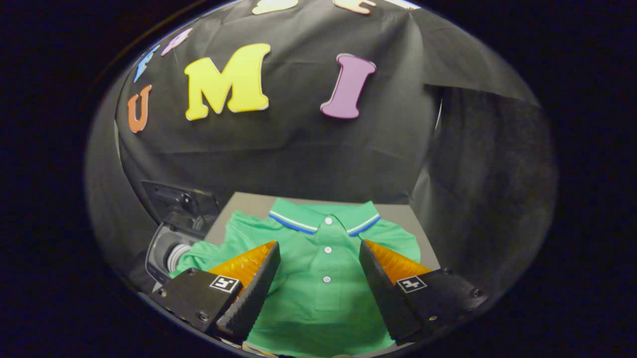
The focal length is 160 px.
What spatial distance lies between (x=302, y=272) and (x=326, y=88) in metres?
0.558

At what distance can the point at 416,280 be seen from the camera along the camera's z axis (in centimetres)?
6.5

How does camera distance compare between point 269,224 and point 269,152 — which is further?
point 269,152

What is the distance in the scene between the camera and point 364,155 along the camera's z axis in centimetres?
61.2

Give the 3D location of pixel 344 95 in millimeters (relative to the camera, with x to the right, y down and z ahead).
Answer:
(74, -332, 472)

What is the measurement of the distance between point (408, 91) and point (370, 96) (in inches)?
5.92

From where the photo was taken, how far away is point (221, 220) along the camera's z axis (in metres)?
0.225

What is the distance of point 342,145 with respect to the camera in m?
0.598

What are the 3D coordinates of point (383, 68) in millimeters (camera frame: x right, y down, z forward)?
(215, -452, 394)

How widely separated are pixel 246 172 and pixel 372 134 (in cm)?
53.8

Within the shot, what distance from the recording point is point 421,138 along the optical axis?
1.701 ft

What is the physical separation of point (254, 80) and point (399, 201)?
2.676ft

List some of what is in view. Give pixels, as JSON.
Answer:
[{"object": "small washing machine", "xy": [166, 251]}, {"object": "green polo shirt", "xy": [323, 299]}]

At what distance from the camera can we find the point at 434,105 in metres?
0.434

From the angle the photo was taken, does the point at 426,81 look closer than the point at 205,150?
Yes

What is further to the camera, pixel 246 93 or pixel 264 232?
pixel 246 93

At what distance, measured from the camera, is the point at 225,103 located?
1.392 feet

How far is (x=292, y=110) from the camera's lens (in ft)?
1.614
